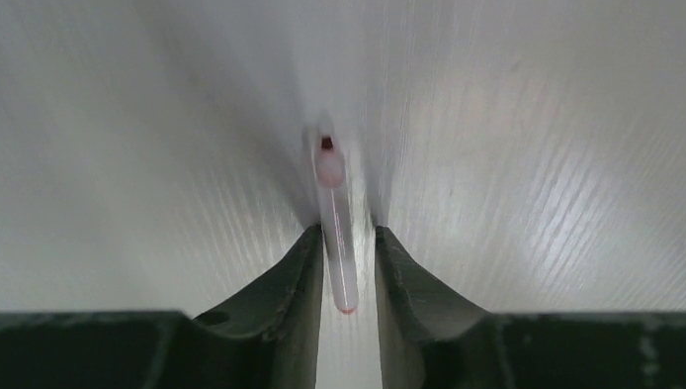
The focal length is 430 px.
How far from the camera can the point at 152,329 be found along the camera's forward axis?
0.034 m

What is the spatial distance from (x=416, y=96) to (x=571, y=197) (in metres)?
0.073

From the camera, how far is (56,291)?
16.7 centimetres

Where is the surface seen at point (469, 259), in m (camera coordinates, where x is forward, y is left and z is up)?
(0.168, -0.050, -0.026)

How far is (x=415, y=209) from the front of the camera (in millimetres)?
146

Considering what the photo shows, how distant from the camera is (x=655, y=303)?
203mm

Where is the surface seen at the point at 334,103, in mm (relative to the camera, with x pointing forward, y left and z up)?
(114, 2, 25)

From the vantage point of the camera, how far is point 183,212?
140 mm

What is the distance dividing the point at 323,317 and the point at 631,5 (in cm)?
15.8

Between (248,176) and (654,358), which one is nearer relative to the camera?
(654,358)

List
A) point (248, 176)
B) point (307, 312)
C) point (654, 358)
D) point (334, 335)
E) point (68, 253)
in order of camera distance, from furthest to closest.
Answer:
point (334, 335) > point (68, 253) > point (248, 176) > point (307, 312) > point (654, 358)

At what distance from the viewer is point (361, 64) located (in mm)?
107

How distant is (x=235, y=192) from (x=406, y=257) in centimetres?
5.9

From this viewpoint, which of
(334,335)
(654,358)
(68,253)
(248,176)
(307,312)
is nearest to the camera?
(654,358)

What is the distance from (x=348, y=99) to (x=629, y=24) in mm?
73

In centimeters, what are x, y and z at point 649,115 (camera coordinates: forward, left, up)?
(12.2, -9.1, 2.3)

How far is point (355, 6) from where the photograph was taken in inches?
3.79

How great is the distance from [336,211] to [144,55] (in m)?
0.072

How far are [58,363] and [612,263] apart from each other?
0.198 m

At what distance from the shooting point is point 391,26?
0.328 feet

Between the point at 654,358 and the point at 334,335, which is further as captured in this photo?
the point at 334,335

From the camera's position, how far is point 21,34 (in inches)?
3.80

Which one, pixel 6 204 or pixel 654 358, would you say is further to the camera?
pixel 6 204
